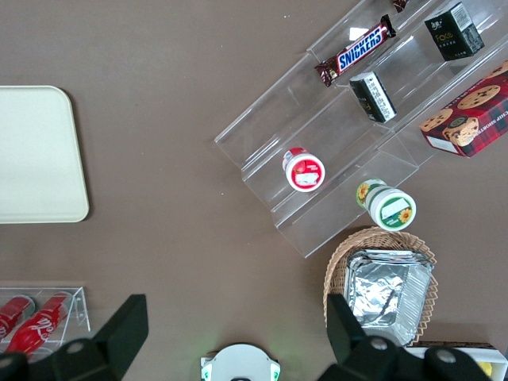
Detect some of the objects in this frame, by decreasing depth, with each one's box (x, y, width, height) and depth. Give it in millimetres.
- white robot device: [201, 344, 79, 37], 700 mm
- silver foil package: [344, 250, 89, 95], 650 mm
- wicker basket: [323, 227, 114, 117], 648 mm
- clear plastic bin: [215, 0, 293, 256], 579 mm
- chocolate candy bar: [315, 15, 81, 72], 493 mm
- chocolate candy bar: [350, 72, 47, 51], 438 mm
- white cup with red label: [283, 148, 42, 44], 396 mm
- white cup with red label: [356, 179, 61, 52], 378 mm

